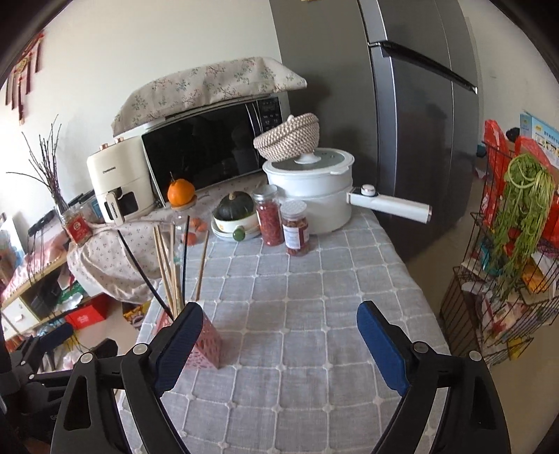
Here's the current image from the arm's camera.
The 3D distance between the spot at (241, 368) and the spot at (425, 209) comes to 48.0 cm.
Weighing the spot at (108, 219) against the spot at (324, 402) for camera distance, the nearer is the spot at (324, 402).
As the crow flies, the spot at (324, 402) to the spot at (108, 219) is 83.1 cm.
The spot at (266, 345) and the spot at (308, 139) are 44.1 cm apart.
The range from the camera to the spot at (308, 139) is 45.3 cm.
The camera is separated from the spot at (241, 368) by 30.4 cm.
